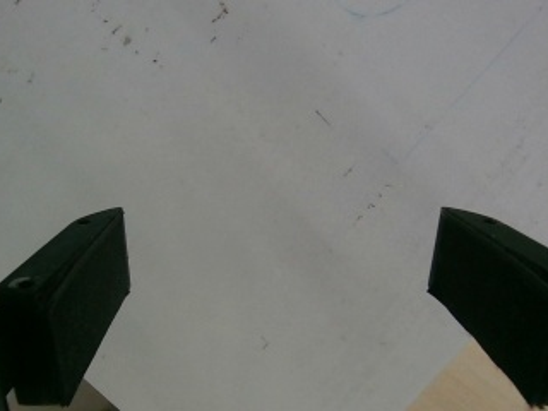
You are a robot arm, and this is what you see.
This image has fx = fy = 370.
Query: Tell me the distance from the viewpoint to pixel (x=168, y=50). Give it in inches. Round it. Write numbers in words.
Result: ten inches
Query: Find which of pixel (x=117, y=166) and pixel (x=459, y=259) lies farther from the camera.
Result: pixel (x=117, y=166)
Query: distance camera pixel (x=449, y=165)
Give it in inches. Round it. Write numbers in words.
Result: ten inches
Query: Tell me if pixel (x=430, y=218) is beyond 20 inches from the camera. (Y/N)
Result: N
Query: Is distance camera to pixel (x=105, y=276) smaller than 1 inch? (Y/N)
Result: N
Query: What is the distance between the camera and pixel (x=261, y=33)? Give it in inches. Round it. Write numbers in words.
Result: ten inches
